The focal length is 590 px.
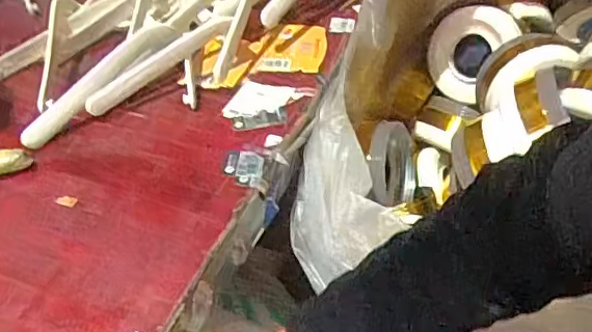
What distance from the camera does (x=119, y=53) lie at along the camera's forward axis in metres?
0.548

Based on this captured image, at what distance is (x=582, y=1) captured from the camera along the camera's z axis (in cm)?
81.4

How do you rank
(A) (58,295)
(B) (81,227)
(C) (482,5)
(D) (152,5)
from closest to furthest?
(A) (58,295) < (B) (81,227) < (D) (152,5) < (C) (482,5)

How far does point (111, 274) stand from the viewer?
43.0cm

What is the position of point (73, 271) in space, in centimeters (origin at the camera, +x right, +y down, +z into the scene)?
(-16.4, 7.8, 43.3)

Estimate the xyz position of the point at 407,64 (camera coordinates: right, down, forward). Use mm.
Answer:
(161, -146, 845)

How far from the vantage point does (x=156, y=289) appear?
420mm

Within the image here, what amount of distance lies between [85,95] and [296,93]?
0.201 m

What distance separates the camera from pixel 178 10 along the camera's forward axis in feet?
2.075

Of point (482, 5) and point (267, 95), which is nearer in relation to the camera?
point (267, 95)

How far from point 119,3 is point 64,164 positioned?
0.226 metres

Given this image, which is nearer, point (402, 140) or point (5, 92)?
point (5, 92)

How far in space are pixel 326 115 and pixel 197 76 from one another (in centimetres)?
14.1

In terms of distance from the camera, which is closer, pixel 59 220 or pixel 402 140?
pixel 59 220

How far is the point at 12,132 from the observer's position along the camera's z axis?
564 millimetres

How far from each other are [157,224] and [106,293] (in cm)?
6.8

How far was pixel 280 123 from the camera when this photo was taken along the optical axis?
557mm

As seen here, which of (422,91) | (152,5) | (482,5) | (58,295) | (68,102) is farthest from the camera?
(422,91)

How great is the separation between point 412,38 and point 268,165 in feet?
1.244

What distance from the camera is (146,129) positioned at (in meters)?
0.553

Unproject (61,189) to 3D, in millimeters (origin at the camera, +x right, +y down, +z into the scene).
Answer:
(-198, 20, 496)

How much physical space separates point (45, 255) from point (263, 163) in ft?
0.622

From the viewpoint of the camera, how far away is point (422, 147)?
2.721 feet
